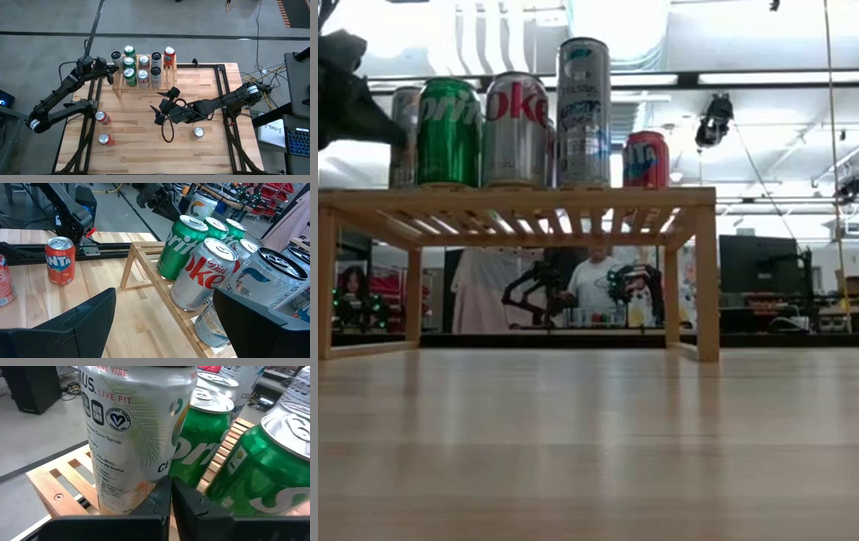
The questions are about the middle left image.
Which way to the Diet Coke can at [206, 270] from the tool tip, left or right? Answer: right
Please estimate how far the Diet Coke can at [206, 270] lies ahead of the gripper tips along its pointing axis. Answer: approximately 11.3 centimetres
